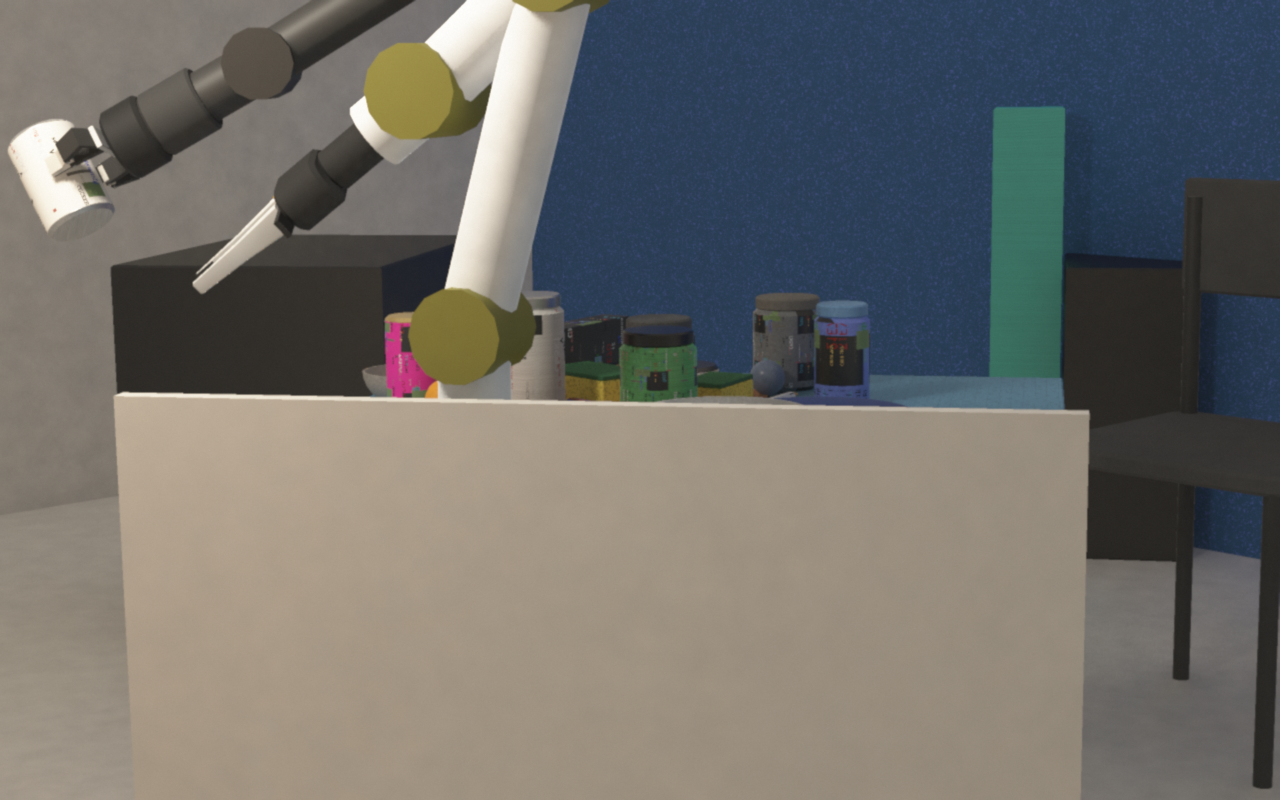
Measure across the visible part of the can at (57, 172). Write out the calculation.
True size: about 12.4 cm
Edge pixels: (34, 125), (87, 234)
Apparent size = sqrt((87 - 34)^2 + (234 - 125)^2) = 121 px
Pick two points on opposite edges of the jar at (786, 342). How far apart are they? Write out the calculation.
True size: about 7.4 cm
Edge pixels: (753, 342), (813, 342)
Apparent size = 813 - 753 = 60 px
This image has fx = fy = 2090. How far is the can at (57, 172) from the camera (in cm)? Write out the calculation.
Distance from the camera = focal length * true size / apparent size = 2090 * 12.4 / 121 = 214.2 cm
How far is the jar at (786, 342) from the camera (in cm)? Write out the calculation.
Distance from the camera = focal length * true size / apparent size = 2090 * 7.4 / 60 = 257.8 cm
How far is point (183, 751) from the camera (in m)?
1.946
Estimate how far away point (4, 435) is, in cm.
497.6
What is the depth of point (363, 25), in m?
2.154
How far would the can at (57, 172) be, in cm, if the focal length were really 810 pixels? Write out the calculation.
Distance from the camera = focal length * true size / apparent size = 810 * 12.4 / 121 = 83.0 cm
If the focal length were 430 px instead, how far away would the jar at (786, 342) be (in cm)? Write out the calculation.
Distance from the camera = focal length * true size / apparent size = 430 * 7.4 / 60 = 53.0 cm
